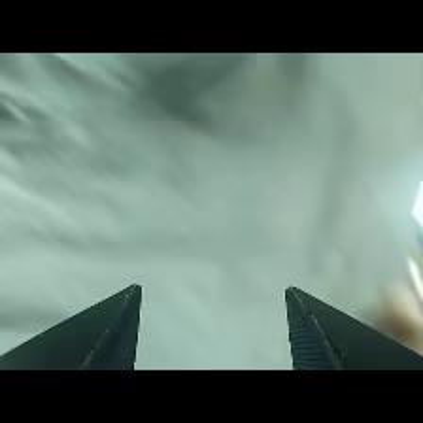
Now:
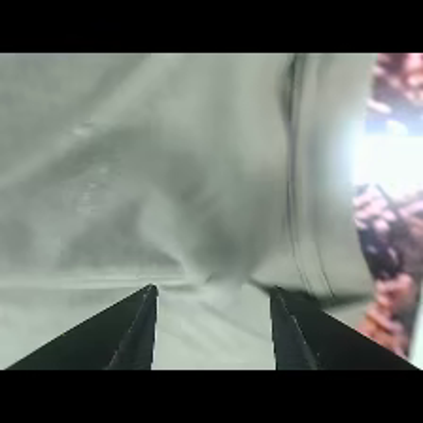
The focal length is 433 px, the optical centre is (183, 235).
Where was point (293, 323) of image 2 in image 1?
on the gripper
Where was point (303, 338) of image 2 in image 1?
on the gripper
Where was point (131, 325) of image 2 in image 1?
on the gripper
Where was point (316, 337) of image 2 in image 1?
on the gripper
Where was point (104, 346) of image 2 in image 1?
on the gripper
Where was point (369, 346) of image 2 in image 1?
on the gripper
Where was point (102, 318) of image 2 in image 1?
on the gripper
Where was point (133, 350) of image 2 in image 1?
on the gripper
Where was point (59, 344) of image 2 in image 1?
on the gripper
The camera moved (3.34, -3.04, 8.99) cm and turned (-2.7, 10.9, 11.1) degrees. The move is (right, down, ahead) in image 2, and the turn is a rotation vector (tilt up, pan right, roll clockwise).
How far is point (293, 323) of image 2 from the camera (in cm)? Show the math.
Same point in image 1: it moves with the camera, so can't triangulate
Estimated depth ≈ 13.4 cm
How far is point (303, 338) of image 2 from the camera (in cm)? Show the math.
Same point in image 1: it moves with the camera, so can't triangulate
Estimated depth ≈ 12.6 cm
